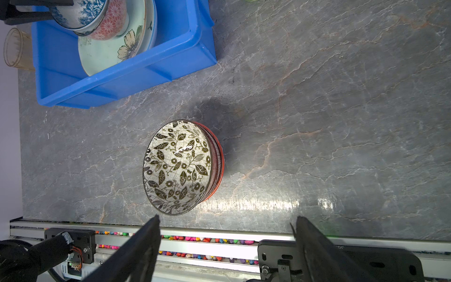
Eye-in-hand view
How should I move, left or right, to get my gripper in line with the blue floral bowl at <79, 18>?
Left
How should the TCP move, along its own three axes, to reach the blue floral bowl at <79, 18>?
0.232 m left, 0.130 m up and 0.241 m forward
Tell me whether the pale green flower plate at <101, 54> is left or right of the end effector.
Left
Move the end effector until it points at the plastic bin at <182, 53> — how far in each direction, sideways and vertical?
0.063 m left and 0.084 m up
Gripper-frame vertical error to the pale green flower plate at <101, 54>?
0.081 m up
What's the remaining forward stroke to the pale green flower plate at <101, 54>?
0.319 m
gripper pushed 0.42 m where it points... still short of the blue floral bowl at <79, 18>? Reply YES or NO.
NO
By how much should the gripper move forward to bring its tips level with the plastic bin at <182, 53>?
0.194 m
